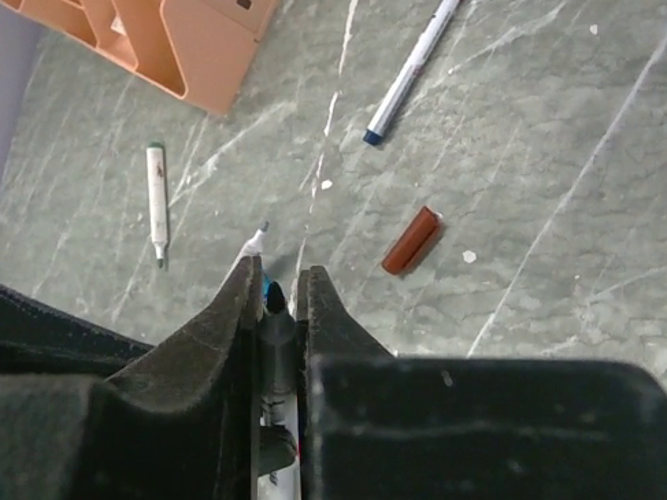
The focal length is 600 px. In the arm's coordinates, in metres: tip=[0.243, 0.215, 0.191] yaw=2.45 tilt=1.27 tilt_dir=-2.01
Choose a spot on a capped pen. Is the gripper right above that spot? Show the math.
Capped pen: pixel (432, 32)
Where the gripper would land: (546, 332)
Offset right in the image: about -0.042 m
Offset up in the image: about 0.177 m
Image right, in the arm's axes = (cos(yaw), sin(yaw)) = (cos(2.45), sin(2.45)) = (-0.770, 0.638)
Image up, in the arm's axes = (-sin(yaw), cos(yaw)) = (-0.638, -0.770)
Move = offset right * image right + offset up * image up = -0.042 * (-0.770, 0.638) + 0.177 * (-0.638, -0.770) = (-0.081, -0.163) m
New position = tip + move = (0.243, 0.215) + (-0.081, -0.163) = (0.162, 0.052) m
Length of the move = sqrt((-0.081)^2 + (-0.163)^2) = 0.182 m
Lined up (within 0.02 m)? 0.182 >= 0.02, so no
